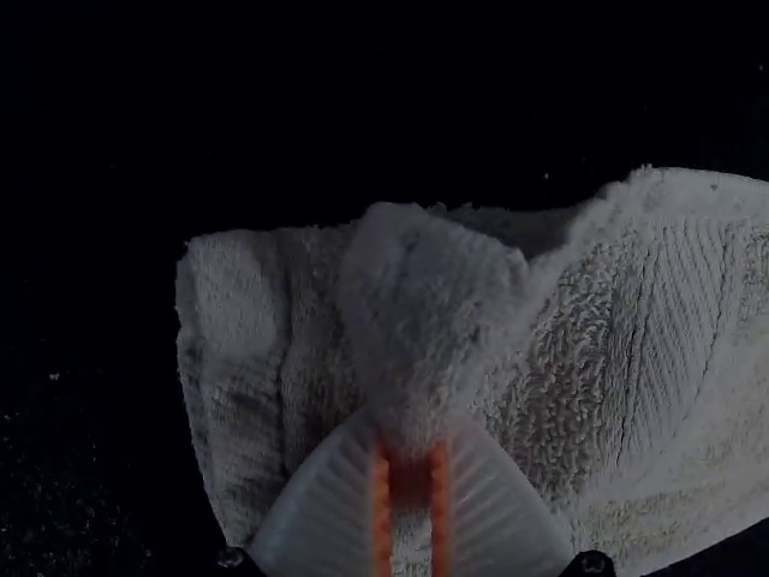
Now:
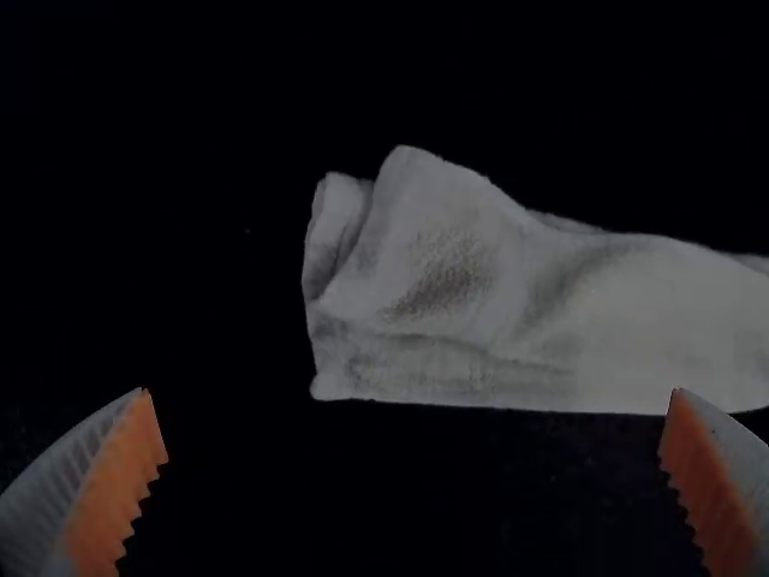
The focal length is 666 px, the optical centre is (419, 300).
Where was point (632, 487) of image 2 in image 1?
out of view
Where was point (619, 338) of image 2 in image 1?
out of view
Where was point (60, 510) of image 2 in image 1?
on the gripper
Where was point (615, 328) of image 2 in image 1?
out of view
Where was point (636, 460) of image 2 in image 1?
out of view
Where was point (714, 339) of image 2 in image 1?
out of view
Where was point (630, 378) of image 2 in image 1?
out of view
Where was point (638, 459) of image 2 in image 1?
out of view
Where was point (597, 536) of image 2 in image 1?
out of view
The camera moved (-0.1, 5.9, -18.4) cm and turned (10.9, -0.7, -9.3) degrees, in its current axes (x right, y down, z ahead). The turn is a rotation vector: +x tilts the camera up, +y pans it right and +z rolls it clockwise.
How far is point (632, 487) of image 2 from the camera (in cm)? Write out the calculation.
In image 1: out of view, so can't triangulate
Depth ≈ 34.8 cm
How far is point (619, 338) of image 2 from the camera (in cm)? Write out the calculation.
In image 1: out of view, so can't triangulate
Depth ≈ 32.4 cm
